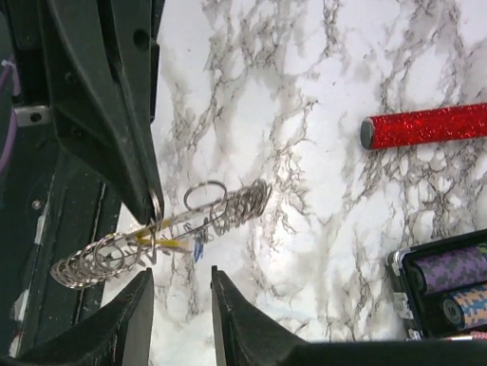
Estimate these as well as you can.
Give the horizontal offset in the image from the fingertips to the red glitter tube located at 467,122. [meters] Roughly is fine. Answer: About 0.32 m to the right.
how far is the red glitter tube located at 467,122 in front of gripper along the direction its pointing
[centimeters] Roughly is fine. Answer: 28 cm forward.
